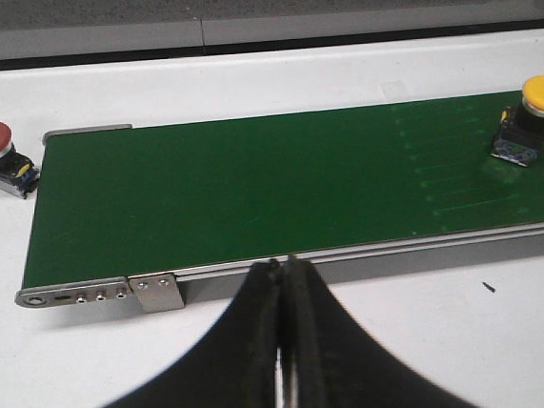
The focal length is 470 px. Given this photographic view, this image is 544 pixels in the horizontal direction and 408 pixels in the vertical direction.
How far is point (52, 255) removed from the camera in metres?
0.361

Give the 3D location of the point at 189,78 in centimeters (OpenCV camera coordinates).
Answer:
(-10.1, -15.3, 56.8)

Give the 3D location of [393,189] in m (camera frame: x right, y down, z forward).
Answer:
(0.105, -0.013, 0.400)

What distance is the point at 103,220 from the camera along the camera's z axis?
1.245 ft

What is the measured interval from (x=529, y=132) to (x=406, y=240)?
13.9 centimetres

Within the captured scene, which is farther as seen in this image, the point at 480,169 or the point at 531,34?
the point at 531,34

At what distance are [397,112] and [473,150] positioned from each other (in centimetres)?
7.7

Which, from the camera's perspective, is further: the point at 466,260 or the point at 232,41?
the point at 232,41

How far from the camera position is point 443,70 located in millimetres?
584

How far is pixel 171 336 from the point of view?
40.0 cm

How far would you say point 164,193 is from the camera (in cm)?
39.5

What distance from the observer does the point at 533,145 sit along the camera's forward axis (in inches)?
15.41

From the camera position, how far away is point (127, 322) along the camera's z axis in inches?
15.98

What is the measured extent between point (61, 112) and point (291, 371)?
0.518m

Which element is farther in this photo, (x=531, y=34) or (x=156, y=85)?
(x=531, y=34)

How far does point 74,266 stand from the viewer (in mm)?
357

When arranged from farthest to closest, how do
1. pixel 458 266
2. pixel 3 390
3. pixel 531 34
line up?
pixel 531 34
pixel 458 266
pixel 3 390

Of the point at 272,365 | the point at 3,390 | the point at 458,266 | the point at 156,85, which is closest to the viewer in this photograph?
the point at 272,365

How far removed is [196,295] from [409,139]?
0.240 meters

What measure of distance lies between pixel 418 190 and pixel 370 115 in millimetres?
92

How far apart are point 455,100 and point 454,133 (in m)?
0.044

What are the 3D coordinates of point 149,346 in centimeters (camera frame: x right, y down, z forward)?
(-10.1, 11.7, 39.5)

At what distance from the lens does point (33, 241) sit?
1.208 feet
